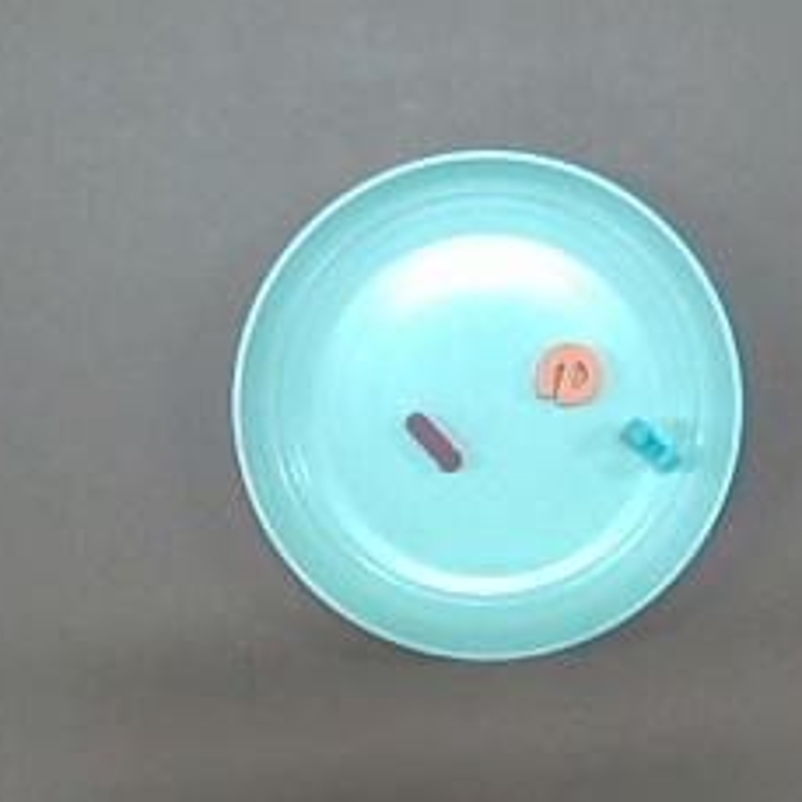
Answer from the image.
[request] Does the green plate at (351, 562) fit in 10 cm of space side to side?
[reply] no
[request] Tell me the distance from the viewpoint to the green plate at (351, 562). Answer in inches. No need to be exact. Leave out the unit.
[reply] 21
